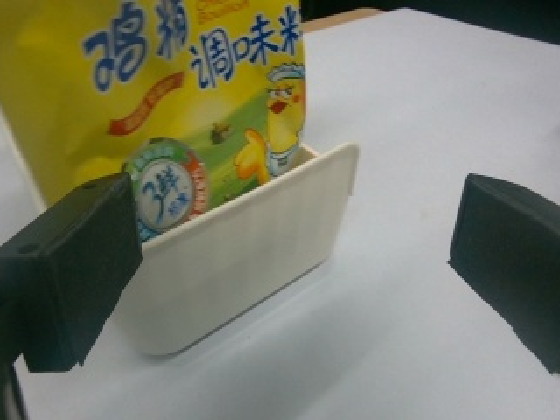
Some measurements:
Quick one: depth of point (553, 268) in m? 0.072 m
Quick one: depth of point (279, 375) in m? 0.178 m
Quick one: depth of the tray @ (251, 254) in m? 0.176 m
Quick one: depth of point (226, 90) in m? 0.157 m
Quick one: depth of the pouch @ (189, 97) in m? 0.147 m
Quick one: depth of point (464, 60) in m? 0.472 m
